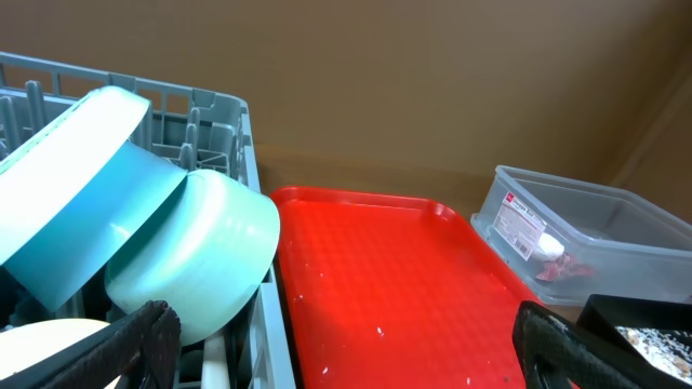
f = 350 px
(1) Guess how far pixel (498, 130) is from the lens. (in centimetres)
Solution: 71.1
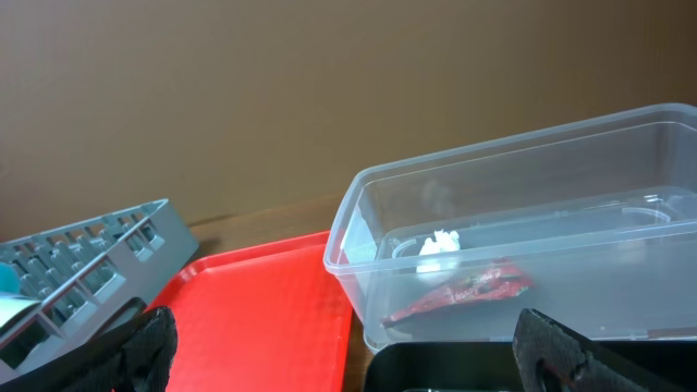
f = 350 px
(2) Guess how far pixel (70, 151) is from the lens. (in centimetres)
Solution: 69.7
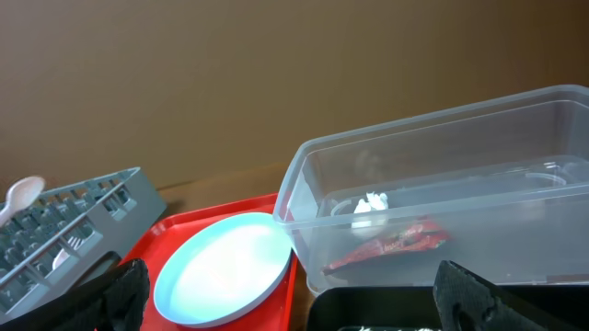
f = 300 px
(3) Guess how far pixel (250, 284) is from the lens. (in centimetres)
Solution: 34.9
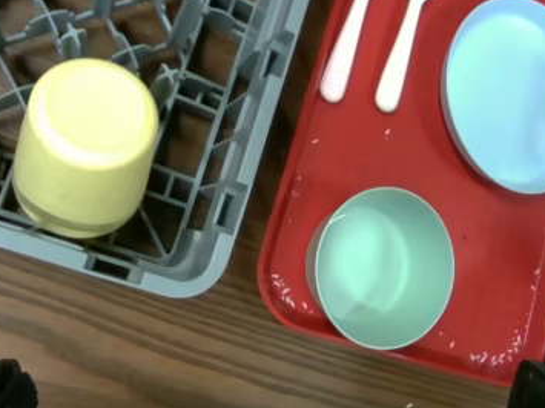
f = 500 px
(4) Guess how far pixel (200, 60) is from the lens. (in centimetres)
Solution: 36.5
